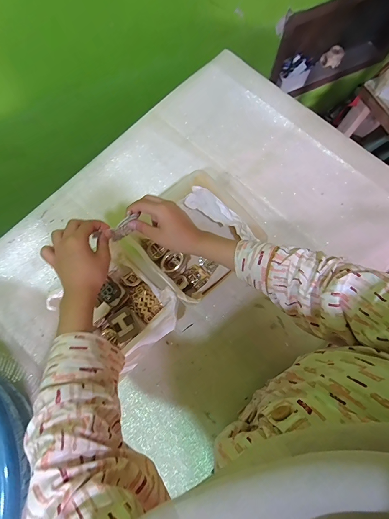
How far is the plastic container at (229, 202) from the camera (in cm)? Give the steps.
Edge pixels: (159, 277), (241, 205)
Physical span ~ 20.3 cm
Span in the image = sqrt((241 - 159)**2 + (277 - 205)**2) = 109 px
Focal length ~ 280 px
Depth = focal length * physical span / span in the image = 280 * 20.3 / 109 = 52.1 cm
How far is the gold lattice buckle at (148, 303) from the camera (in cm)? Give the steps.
Edge pixels: (133, 288), (154, 317)
Physical span ~ 6.6 cm
Span in the image = sqrt((154 - 133)**2 + (317 - 288)**2) = 36 px
Depth = focal length * physical span / span in the image = 280 * 6.6 / 36 = 51.3 cm
